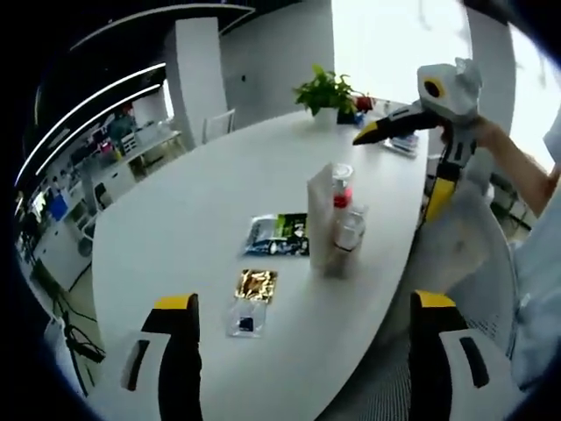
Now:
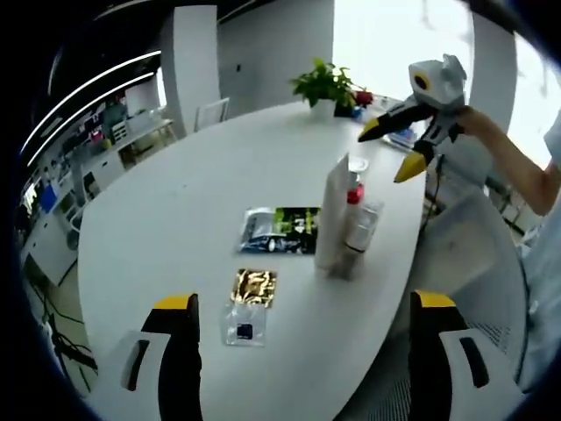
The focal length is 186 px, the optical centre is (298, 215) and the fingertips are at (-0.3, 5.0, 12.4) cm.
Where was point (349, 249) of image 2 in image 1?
[338, 249]
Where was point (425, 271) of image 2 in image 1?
[420, 270]
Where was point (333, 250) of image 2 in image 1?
[324, 251]
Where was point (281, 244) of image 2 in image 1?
[282, 247]
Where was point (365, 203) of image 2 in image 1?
[353, 207]
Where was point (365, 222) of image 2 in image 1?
[351, 224]
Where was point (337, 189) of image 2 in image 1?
[321, 194]
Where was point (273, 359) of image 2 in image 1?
[271, 349]
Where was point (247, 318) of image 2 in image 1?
[249, 312]
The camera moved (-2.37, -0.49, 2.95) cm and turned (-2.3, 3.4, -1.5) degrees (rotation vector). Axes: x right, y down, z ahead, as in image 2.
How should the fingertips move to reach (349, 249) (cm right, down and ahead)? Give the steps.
In image 1: (338, 249)
Lens distortion: small
Without the rotation = (338, 249) rotated by (2.3, -3.4, 1.5) degrees = (326, 242)
Parallax in x = 326 - 349 = -23 px
Pixels from centre = 326 - 298 = 28 px
Depth = (focal length * move right - pixels from centre * move ahead) / parallax = (186 * (-2.37) - 28 * 2.95) / (-23) = (-440.82 - 82.6) / (-23) = -523.42 / (-23) = 22.8 cm
Right of the camera ≈ 6.5 cm
Down from the camera ≈ 4.4 cm
Offset = (right, down, depth) - fingertips = (6.5, 4.4, 22.8) - (-0.3, 5.0, 12.4) = (6.8, -0.6, 10.4) cm
If I closed now, would that point be between the fingertips? no
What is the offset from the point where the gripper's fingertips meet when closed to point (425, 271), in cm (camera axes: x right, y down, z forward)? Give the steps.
In image 1: (420, 270)
Lens distortion: too large to triangulate
Depth by eye ≈ 25.7 cm
Right of the camera ≈ 22.0 cm
Down from the camera ≈ 9.7 cm
Offset = (right, down, depth) - fingertips = (22.0, 9.7, 25.7) - (-0.3, 5.0, 12.4) = (22.3, 4.7, 13.3) cm
If I closed now, would that point be between the fingertips? no
